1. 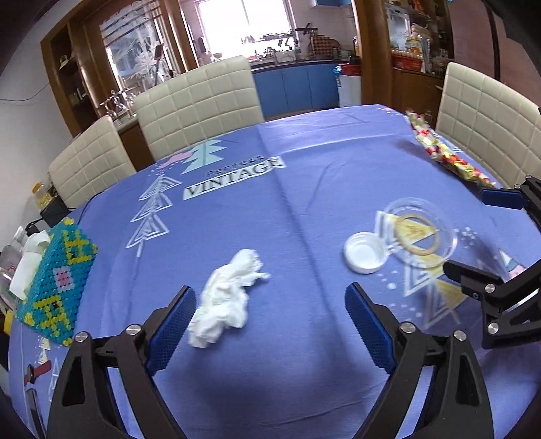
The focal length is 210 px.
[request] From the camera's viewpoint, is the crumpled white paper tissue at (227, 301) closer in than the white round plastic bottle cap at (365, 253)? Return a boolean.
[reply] true
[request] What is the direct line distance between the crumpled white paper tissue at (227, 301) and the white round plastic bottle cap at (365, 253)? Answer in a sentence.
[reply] The crumpled white paper tissue at (227, 301) and the white round plastic bottle cap at (365, 253) sit about 12.7 centimeters from each other.
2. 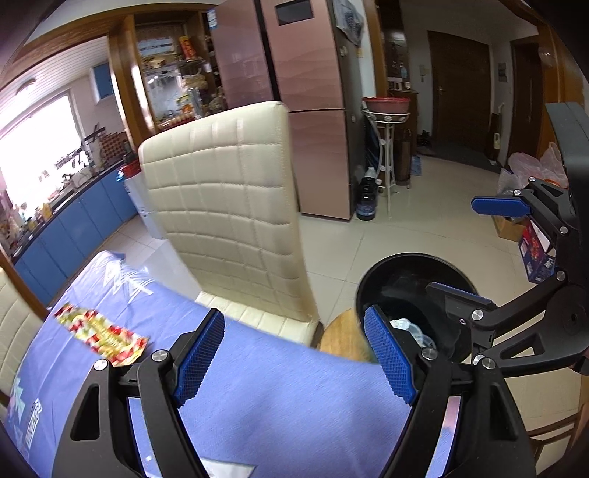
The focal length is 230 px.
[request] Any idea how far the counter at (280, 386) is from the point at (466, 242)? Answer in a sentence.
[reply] Between the counter at (280, 386) and the point at (466, 242), the distance is 161.3 centimeters.
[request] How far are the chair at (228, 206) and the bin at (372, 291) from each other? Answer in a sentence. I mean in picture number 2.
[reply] A string stretched from the chair at (228, 206) to the bin at (372, 291) would measure 29.6 centimeters.
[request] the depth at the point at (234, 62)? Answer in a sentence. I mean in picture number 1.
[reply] In camera coordinates, the point at (234, 62) has a depth of 47.1 centimeters.
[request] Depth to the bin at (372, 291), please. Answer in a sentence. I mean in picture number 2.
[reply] The depth of the bin at (372, 291) is 36.5 centimeters.
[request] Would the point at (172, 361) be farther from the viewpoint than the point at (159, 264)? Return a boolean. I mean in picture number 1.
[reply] false
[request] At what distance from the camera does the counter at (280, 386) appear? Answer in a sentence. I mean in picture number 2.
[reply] Looking through the camera, the counter at (280, 386) is about 18.5 centimeters away.
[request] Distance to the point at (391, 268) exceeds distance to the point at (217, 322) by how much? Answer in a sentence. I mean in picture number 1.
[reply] Measured from the camera, the point at (391, 268) sits behind the point at (217, 322) by 4.1 centimeters.
